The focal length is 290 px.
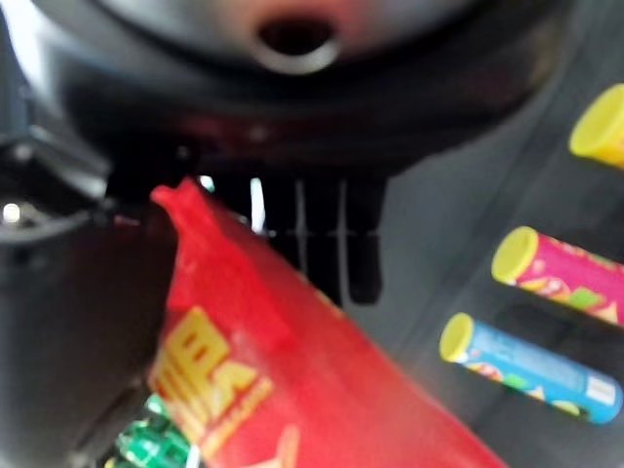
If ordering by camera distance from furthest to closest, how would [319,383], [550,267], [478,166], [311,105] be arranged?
[478,166], [550,267], [319,383], [311,105]

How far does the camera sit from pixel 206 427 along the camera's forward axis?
3.05 inches

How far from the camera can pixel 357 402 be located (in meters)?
0.076

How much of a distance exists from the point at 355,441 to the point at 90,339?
0.064m

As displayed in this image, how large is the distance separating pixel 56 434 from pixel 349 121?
0.089m

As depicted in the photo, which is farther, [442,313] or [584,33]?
[442,313]

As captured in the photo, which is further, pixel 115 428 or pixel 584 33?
pixel 584 33

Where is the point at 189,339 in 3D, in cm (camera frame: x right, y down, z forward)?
(-3.3, 2.6, 8.0)

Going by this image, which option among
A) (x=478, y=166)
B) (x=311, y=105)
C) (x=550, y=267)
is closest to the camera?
(x=311, y=105)

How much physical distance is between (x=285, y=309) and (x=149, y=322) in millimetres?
34

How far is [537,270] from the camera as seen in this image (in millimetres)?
308

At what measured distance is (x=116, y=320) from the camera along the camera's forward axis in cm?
6.3

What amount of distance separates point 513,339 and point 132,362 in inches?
16.24

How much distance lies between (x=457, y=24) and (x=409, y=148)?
0.024 m

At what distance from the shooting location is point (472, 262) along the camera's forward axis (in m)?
0.470

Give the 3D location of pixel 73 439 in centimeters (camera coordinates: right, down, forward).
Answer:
(-5.3, 4.4, 6.5)

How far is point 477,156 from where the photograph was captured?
16.61 inches

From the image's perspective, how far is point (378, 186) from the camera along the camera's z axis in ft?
0.360

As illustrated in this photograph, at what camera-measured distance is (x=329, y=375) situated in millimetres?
77

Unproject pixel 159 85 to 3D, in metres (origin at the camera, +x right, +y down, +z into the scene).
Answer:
(-0.025, -0.026, 0.048)

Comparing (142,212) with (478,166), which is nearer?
(142,212)

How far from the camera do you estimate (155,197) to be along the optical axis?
2.77 inches

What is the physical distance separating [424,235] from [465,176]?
0.108 m
